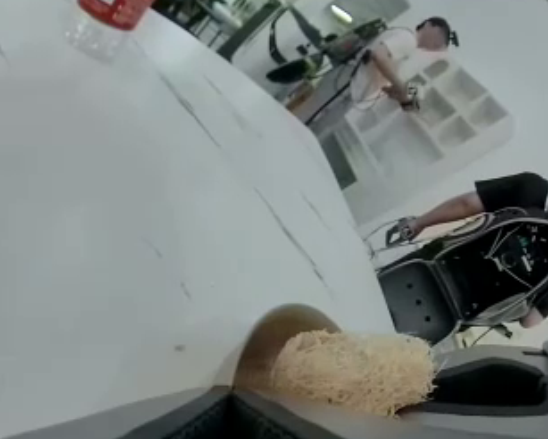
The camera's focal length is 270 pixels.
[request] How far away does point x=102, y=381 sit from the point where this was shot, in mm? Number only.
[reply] 92
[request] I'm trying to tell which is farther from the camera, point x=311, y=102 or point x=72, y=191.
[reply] point x=311, y=102
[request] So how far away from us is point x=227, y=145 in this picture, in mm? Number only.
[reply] 306
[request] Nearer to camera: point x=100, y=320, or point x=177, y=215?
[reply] point x=100, y=320
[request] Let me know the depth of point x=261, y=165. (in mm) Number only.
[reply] 351
